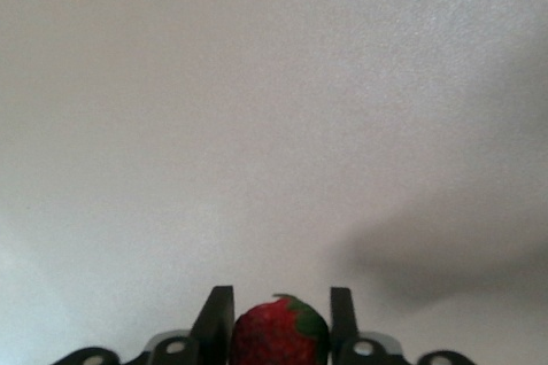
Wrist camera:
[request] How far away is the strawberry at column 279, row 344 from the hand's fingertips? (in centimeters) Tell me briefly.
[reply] 2.9 centimetres.
